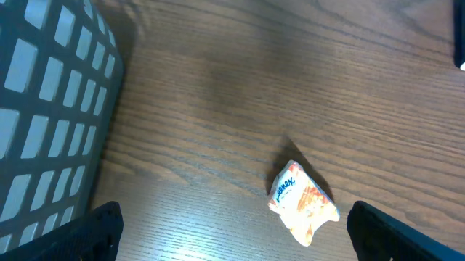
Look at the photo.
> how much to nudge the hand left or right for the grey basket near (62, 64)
For the grey basket near (62, 64): 4.3 in left.
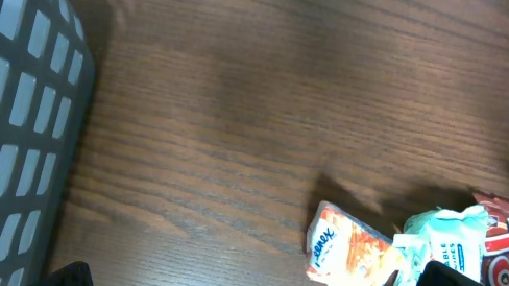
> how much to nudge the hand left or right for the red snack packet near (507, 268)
For the red snack packet near (507, 268): 7.1 in right.
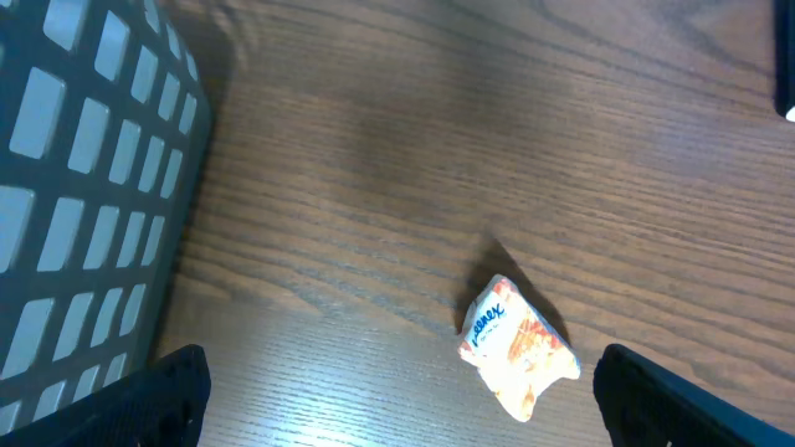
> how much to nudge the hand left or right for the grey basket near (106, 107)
For the grey basket near (106, 107): 4.3 in left.
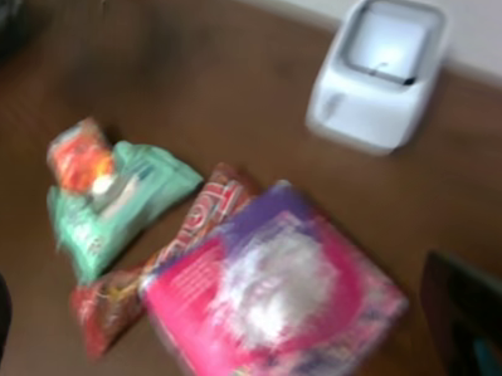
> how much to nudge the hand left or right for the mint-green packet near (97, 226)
For the mint-green packet near (97, 226): 3.3 in left.
